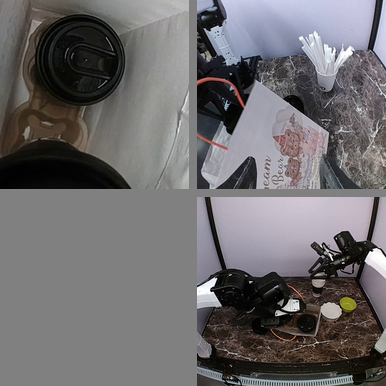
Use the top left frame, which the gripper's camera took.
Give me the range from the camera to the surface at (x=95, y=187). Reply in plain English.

I'd say 3.4 inches.

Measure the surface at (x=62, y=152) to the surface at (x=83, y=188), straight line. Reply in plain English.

Roughly 0.7 inches in a straight line.

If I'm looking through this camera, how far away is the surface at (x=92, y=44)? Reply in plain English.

About 7.5 inches.

